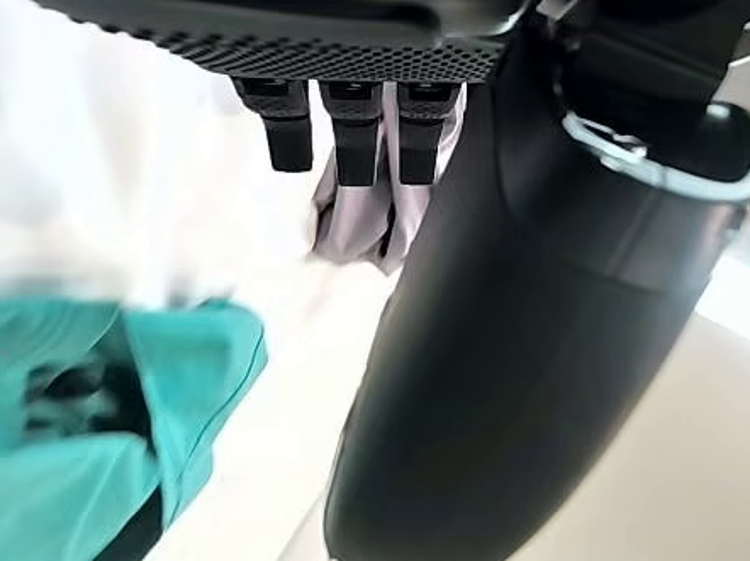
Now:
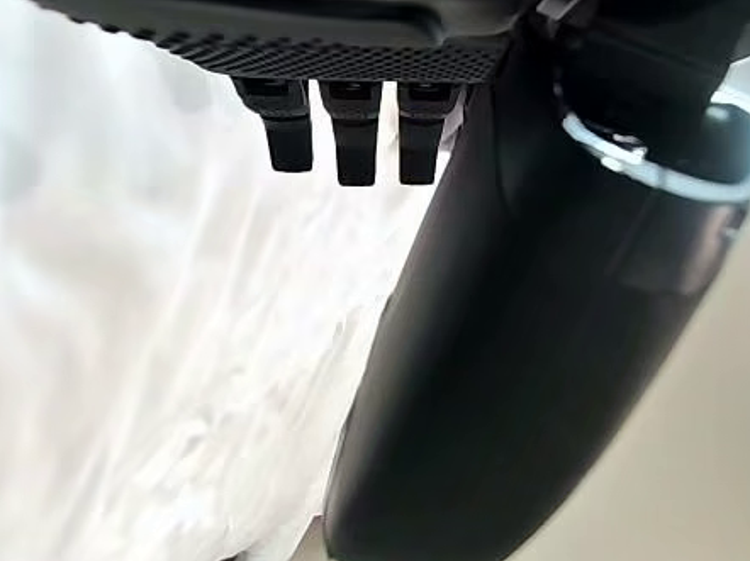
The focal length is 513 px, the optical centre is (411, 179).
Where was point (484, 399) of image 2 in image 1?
on the gripper
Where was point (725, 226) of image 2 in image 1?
on the gripper
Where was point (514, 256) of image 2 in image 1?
on the gripper
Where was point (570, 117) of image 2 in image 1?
on the gripper
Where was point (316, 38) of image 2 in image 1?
on the gripper
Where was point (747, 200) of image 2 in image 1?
on the gripper
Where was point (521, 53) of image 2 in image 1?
on the gripper
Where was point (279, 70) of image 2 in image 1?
on the gripper
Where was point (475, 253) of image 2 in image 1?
on the gripper
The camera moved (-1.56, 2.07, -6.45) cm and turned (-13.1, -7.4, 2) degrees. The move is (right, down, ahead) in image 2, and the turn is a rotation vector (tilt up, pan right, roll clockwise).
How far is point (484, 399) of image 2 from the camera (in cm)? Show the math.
Match in image 1: it moves with the camera, so can't triangulate
Depth by eye ~ 7.2 cm
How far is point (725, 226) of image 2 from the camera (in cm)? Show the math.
Match in image 1: it moves with the camera, so can't triangulate
Depth by eye ~ 6.1 cm
